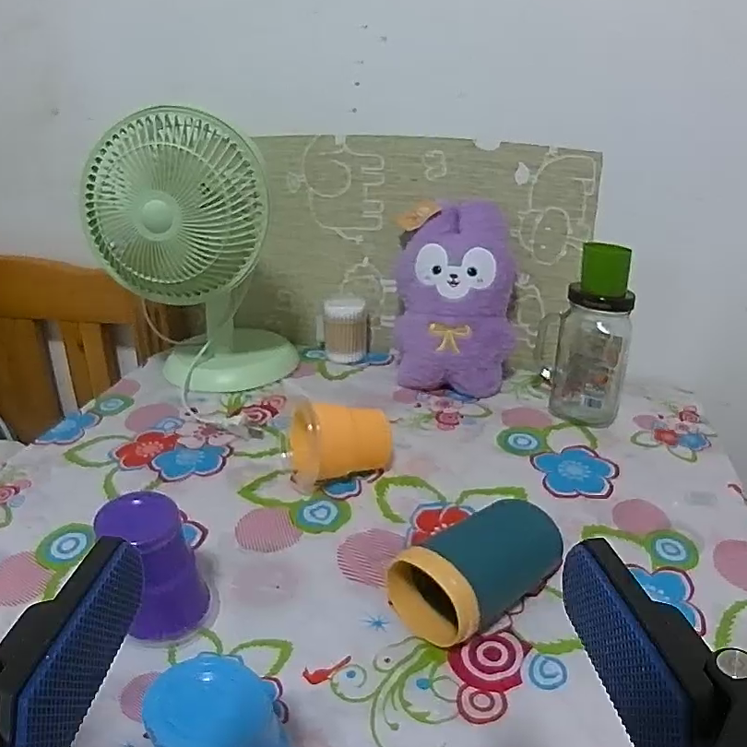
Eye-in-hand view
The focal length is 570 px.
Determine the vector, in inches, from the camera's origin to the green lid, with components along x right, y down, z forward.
(10.0, -4.7, 20.3)
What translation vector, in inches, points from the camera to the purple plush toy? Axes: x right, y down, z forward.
(4.4, -3.7, 24.2)
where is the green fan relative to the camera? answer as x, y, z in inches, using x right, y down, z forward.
(-6.8, -6.0, 21.5)
